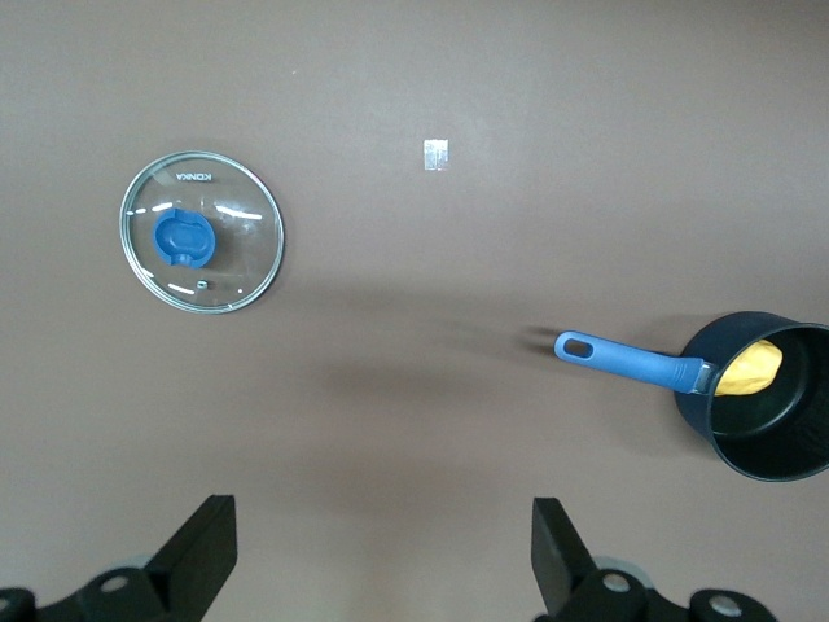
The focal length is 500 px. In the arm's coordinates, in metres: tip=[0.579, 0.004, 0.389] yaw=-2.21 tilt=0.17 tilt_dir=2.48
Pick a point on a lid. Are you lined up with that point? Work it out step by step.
Lid: pixel (202, 233)
Spot straight below the gripper: (409, 281)
Offset right in the image ≈ -0.199 m
Offset up in the image ≈ 0.060 m
Image right, in the arm's axes = (cos(yaw), sin(yaw)) = (cos(-2.21), sin(-2.21)) = (-0.597, -0.803)
Image up, in the arm's axes = (-sin(yaw), cos(yaw)) = (0.803, -0.597)
Move = offset right × image right + offset up × image up = -0.199 × (-0.597, -0.803) + 0.060 × (0.803, -0.597) = (0.167, 0.124) m
Target = tip + move = (0.579, 0.004) + (0.167, 0.124) = (0.746, 0.128) m
Length of the move = √(0.167² + 0.124²) = 0.208 m
Lined up (within 0.02 m)? 0.208 ≥ 0.02, so no
